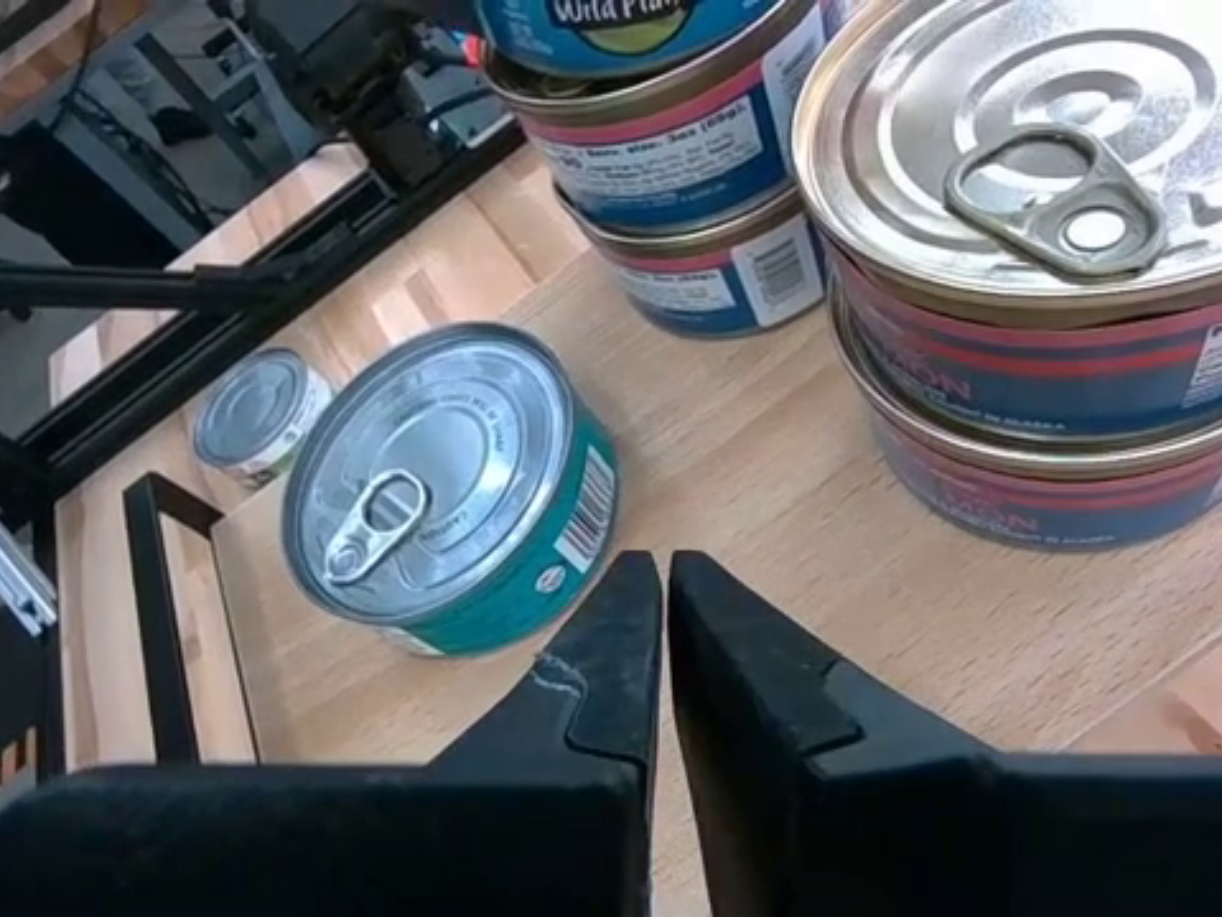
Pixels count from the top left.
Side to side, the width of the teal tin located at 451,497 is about 83 millimeters.
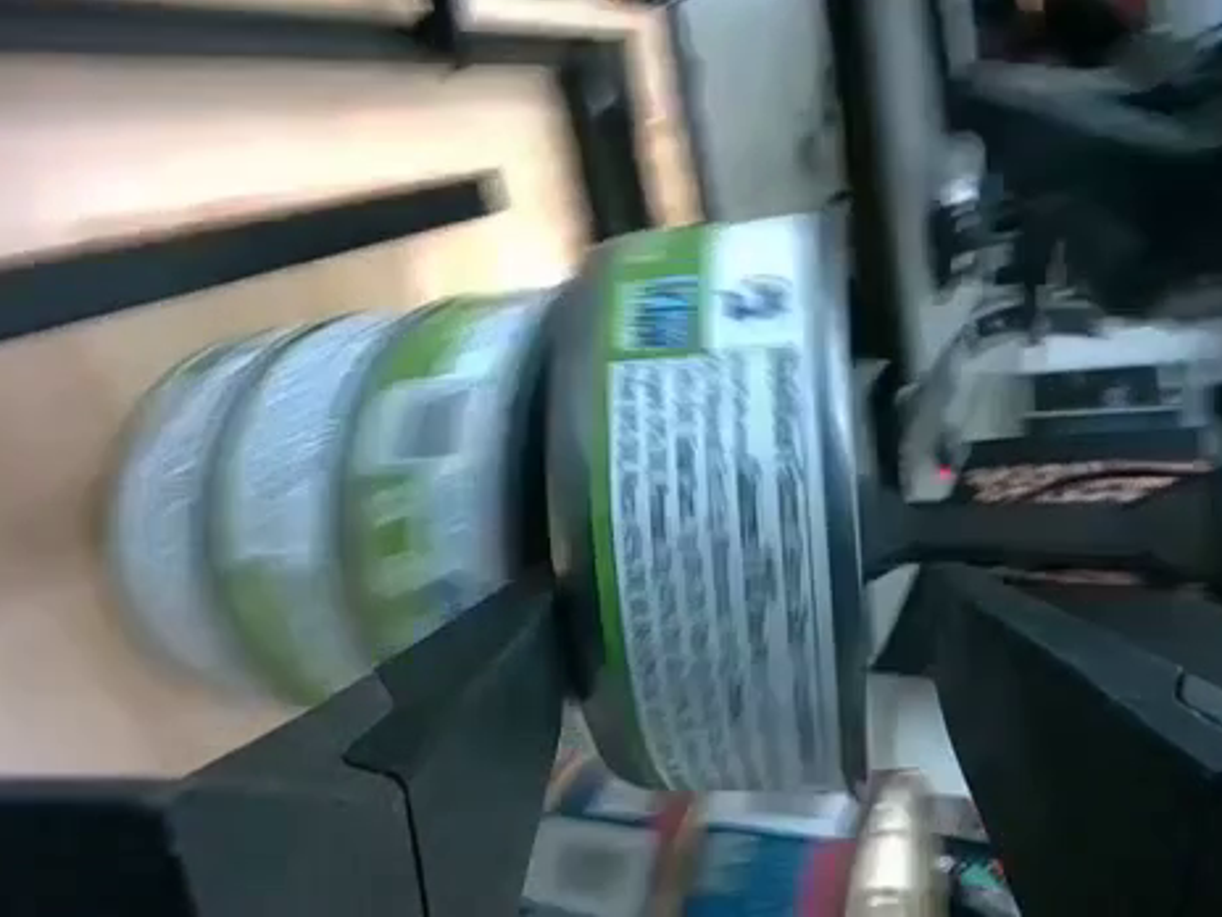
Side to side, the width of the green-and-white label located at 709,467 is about 26 millimeters.
